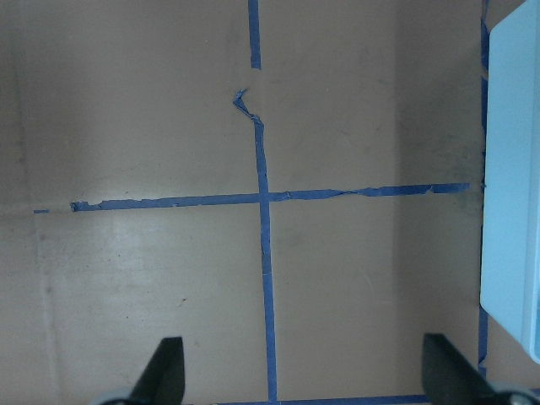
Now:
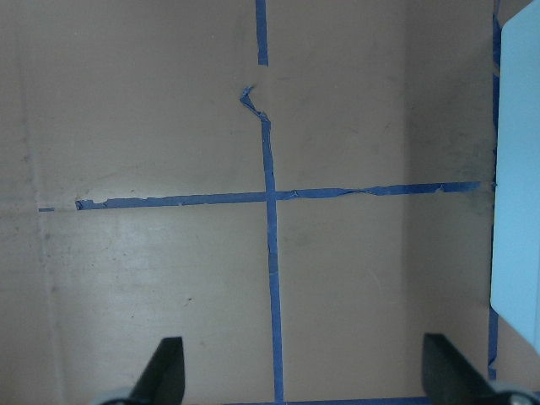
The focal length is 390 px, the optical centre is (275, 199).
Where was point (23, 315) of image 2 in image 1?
[18, 316]
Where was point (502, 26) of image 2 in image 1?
[490, 31]
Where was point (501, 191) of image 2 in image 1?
[490, 192]
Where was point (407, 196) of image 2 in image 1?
[398, 197]
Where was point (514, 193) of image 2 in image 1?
[502, 194]
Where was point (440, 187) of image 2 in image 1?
[430, 188]
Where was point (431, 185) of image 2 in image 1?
[421, 186]
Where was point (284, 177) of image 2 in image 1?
[277, 179]
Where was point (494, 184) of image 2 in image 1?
[483, 185]
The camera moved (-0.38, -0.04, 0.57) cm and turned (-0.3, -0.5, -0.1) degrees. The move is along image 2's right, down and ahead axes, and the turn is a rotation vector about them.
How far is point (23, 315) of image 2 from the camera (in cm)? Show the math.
In image 1: (18, 316)
Lens distortion: small
Without the rotation = (18, 316) rotated by (0.3, 0.5, 0.1) degrees = (23, 313)
Parallax in y = 313 - 315 = -2 px, too small to triangulate
Depth by eye ≈ 43.9 cm
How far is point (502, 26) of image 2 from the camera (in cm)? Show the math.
In image 1: (490, 31)
Lens distortion: small
Without the rotation = (490, 31) rotated by (0.3, 0.5, 0.1) degrees = (495, 28)
Parallax in x = 495 - 502 = -7 px, too small to triangulate
Depth by eye ≈ 38.8 cm
